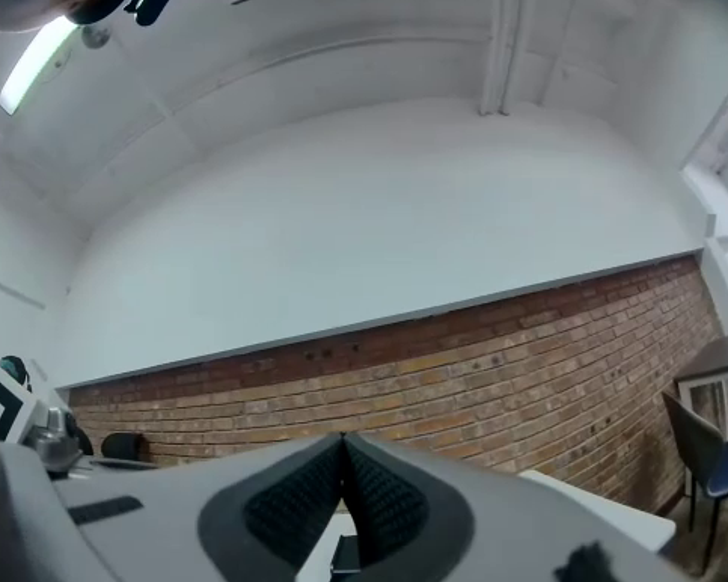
Give the depth of the surface at (296,359) relative to the camera. Answer: Roughly 887 mm
Give the depth of the surface at (455,305) relative to the camera. Answer: Roughly 824 mm
Give the depth of the surface at (356,165) relative to the camera. Answer: Roughly 1211 mm
Give the depth of the surface at (238,249) relative to the camera. Answer: Roughly 1017 mm
Give the depth of the surface at (475,220) relative to the camera. Answer: Roughly 961 mm
Give the depth of the surface at (412,163) relative to the camera. Answer: Roughly 1175 mm
How much distance separates the camera from the surface at (373,343)? Answer: Roughly 892 mm
Say how far the surface at (296,359) is from the surface at (455,305). Answer: Roughly 668 mm
